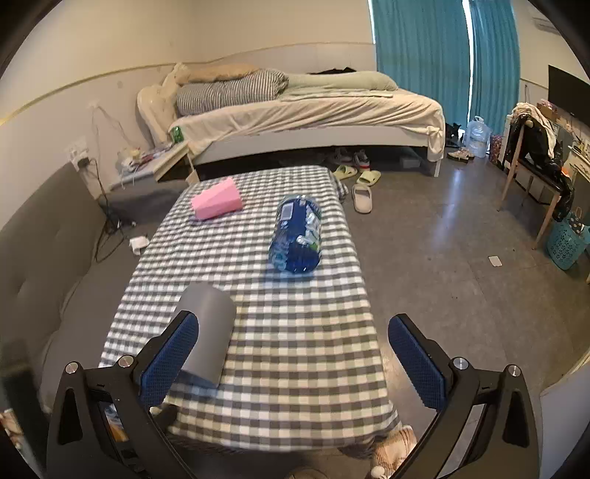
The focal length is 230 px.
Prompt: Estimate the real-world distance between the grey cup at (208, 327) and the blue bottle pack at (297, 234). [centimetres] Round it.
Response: roughly 15 cm

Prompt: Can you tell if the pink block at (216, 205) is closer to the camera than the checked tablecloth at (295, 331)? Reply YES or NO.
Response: NO

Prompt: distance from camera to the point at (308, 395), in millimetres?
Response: roughly 193 mm

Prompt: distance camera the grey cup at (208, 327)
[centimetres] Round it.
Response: roughly 21 cm

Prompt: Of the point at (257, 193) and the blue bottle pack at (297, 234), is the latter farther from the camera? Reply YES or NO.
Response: NO

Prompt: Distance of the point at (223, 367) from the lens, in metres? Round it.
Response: roughly 0.22 m

